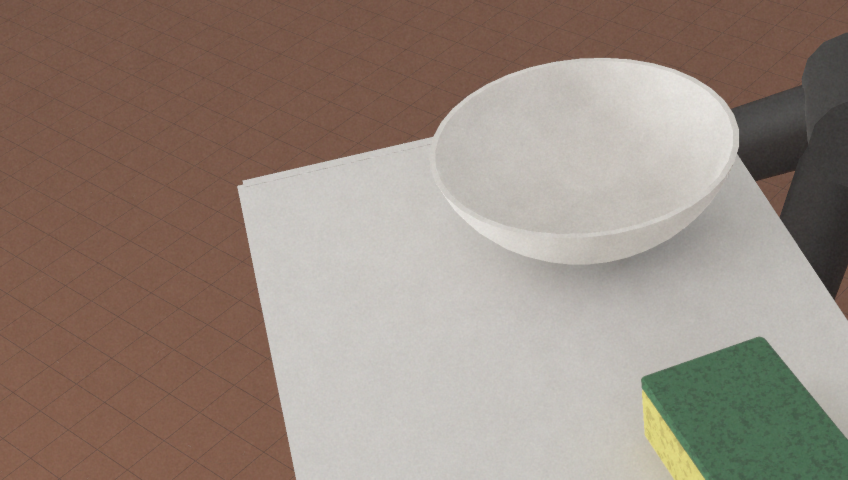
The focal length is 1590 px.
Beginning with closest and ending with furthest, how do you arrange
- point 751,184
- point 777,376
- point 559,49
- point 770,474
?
point 770,474
point 777,376
point 751,184
point 559,49

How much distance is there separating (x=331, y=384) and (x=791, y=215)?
655mm

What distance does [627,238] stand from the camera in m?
0.74

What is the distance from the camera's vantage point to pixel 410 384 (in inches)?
29.23

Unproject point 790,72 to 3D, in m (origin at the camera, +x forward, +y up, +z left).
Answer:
(2.007, 0.212, -0.463)

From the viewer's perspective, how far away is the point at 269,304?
0.80 meters

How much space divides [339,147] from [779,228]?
125.1cm

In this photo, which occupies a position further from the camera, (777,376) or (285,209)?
(285,209)

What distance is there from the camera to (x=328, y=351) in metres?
0.77

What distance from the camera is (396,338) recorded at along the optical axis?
0.77m

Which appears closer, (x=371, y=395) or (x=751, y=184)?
(x=371, y=395)

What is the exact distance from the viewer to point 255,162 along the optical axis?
2007 mm

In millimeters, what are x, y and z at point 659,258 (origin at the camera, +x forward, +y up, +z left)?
(790, -9, -117)

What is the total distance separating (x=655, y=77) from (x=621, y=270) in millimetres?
117

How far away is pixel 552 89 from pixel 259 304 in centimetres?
97.4

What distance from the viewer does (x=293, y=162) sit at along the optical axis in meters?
2.00

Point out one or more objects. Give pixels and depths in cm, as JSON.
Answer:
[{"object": "bowl", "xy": [585, 158], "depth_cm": 85.4}]

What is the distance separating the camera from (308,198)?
869mm
